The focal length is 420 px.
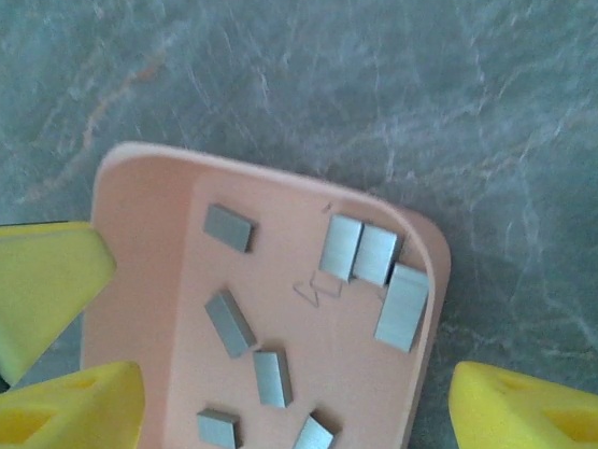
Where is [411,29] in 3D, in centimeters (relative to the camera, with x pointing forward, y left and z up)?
(13.4, -3.6, 6.2)

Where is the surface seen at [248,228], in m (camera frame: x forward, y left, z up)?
(0.167, 0.020, -0.002)

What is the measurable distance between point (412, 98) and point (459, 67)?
16 mm

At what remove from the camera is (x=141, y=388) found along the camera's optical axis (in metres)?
0.092

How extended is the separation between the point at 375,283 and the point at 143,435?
144mm

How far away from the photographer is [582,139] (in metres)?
0.111

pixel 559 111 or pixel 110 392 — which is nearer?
pixel 110 392

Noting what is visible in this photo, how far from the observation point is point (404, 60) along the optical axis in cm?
13.5

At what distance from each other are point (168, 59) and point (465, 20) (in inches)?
5.25

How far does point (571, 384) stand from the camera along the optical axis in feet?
0.382

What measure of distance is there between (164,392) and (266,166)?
0.404 feet

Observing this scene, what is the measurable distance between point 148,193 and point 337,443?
121 millimetres

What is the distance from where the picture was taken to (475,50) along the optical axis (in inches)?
4.87

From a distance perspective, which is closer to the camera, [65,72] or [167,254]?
[167,254]

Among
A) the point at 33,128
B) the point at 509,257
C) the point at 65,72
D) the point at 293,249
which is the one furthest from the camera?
the point at 33,128

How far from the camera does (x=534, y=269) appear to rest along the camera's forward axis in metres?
0.119

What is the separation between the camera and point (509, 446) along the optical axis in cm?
7.0

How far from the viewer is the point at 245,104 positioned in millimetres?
172

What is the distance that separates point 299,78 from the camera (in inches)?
6.21

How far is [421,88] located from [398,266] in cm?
5.7

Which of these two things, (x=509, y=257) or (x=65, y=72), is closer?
(x=509, y=257)

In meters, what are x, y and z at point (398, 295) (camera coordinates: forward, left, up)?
(0.135, -0.032, -0.023)

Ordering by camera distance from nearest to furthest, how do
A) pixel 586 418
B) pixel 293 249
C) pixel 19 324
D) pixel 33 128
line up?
pixel 586 418 < pixel 19 324 < pixel 293 249 < pixel 33 128
